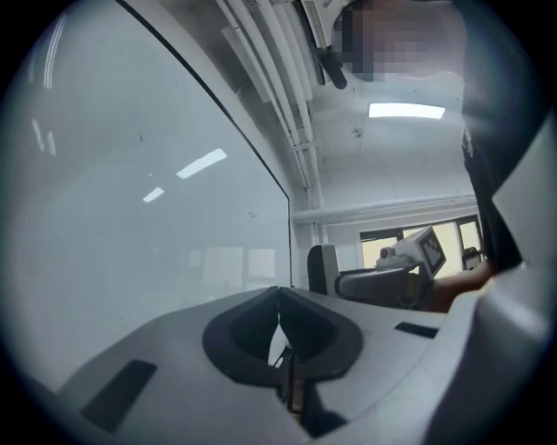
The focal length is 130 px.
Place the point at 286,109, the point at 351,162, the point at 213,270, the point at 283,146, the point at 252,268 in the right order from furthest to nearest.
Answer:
1. the point at 351,162
2. the point at 283,146
3. the point at 286,109
4. the point at 252,268
5. the point at 213,270

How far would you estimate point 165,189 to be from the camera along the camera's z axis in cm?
16.9

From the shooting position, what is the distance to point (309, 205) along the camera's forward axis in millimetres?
2321

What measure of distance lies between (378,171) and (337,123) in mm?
1314

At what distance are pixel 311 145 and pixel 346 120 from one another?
2.961 ft

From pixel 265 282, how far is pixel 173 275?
0.33 m

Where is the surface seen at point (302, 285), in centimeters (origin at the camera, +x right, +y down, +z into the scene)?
(43.1, 113.2, 219.5)

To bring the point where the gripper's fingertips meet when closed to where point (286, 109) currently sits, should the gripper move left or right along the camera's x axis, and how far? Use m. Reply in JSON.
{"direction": "right", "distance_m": 0.072}

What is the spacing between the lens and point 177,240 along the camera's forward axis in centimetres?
18.7

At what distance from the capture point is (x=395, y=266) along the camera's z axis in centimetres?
16.4

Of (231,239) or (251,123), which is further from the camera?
(251,123)

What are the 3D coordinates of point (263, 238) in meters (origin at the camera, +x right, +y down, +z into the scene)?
(-0.055, 0.059, 0.475)

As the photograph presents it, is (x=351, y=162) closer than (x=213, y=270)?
No

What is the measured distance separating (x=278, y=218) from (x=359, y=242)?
7.097 feet

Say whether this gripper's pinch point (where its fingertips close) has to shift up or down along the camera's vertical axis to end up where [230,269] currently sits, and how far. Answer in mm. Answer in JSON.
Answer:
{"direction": "down", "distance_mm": 65}

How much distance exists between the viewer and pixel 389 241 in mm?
2125

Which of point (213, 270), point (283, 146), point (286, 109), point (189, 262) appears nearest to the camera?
point (189, 262)

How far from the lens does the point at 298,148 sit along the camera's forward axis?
148.1 cm

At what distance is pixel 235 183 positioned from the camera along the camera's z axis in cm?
34.5

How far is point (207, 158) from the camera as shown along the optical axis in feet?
0.83

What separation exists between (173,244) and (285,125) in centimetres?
150.5

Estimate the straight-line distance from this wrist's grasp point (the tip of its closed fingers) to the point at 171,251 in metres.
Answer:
0.19

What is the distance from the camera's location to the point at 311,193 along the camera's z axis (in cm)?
237.2

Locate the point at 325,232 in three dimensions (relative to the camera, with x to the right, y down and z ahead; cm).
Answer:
(84.2, 17.9, 224.1)

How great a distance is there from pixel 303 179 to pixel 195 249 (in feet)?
7.19

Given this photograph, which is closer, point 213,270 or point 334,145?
point 213,270

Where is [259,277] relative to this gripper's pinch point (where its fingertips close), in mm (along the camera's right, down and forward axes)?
(-71, 136, 316)
